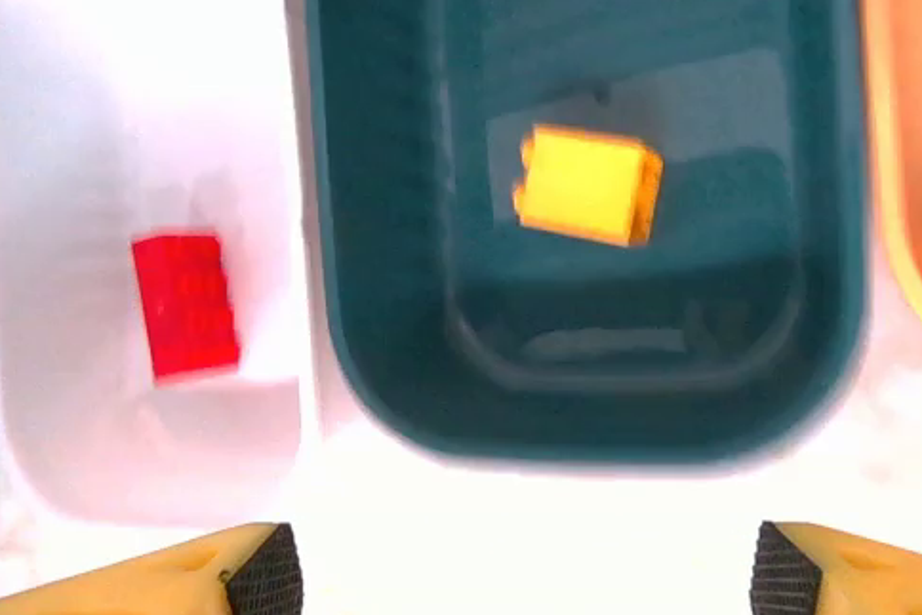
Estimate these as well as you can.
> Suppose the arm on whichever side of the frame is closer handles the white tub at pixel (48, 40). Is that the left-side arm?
yes
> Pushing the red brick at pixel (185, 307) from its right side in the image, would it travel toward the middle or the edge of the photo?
the edge
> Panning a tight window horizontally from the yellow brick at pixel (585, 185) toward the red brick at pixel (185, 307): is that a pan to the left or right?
left
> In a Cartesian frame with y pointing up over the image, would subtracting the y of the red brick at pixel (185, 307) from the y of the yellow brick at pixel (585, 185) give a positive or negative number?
positive
